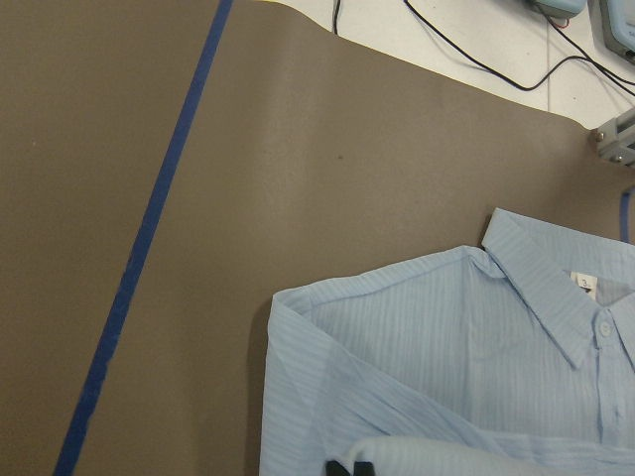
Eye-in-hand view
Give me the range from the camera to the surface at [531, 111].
0.44 m.
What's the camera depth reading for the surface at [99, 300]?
0.28 m.
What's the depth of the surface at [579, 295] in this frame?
0.38 m.
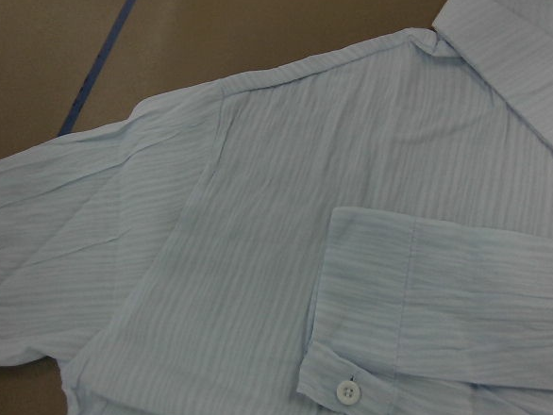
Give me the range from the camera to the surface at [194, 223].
0.29 m.
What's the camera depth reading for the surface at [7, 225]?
0.32 m.
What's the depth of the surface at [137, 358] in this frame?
0.26 m.
